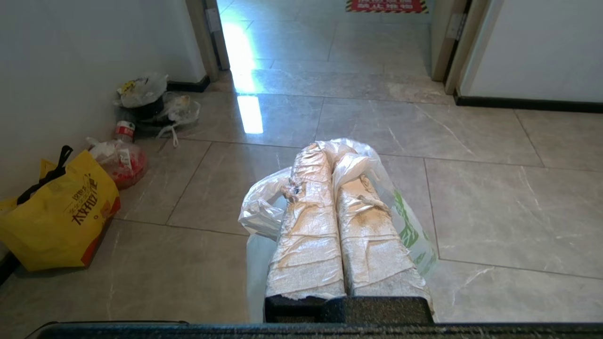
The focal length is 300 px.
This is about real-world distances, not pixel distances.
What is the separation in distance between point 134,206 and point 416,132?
42.75 inches

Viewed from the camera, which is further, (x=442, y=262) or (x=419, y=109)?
(x=419, y=109)

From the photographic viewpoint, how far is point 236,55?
181.2 centimetres

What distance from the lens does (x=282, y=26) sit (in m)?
2.122

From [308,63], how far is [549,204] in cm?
127.1

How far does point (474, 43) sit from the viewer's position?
1.220 m

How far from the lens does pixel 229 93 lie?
150.2cm

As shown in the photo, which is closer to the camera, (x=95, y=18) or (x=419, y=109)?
(x=95, y=18)

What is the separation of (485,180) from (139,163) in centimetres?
120.9

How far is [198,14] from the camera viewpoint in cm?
136.4

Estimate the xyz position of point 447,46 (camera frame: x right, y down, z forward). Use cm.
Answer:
(66.2, -57.0, 138.7)

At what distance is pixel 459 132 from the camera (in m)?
1.234

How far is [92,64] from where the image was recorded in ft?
3.498

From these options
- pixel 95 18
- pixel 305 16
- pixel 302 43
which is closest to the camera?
pixel 95 18

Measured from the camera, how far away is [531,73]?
1.229 metres

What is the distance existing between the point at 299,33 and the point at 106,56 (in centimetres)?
125.0

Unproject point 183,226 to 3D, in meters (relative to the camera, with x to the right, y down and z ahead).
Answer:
(-0.372, 0.173, 0.952)

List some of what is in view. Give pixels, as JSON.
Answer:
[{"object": "trash bag", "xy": [407, 227]}]
